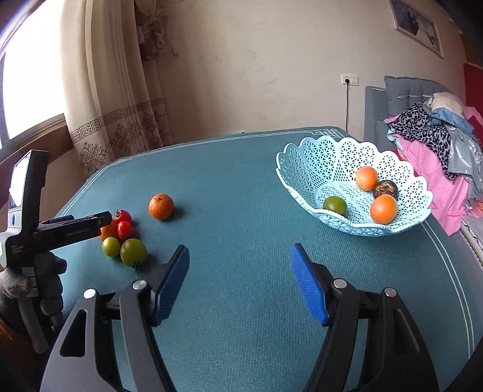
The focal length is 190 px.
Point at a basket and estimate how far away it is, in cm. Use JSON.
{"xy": [319, 169], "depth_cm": 27.6}
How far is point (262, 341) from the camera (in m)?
0.12
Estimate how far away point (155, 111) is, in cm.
120.5
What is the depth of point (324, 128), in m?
0.49
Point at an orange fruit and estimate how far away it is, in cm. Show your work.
Pixel: (161, 204)
Endpoints: (155, 218), (167, 194)
Size in pixels = √((167 - 155)² + (218 - 194)²) = 27 px
Real size ≈ 3.8 cm
Distance from the camera = focal length × real size / size in pixels = 190 × 3.8 / 27 = 26.7 cm
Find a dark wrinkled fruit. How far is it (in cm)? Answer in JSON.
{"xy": [385, 187], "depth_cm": 19.7}
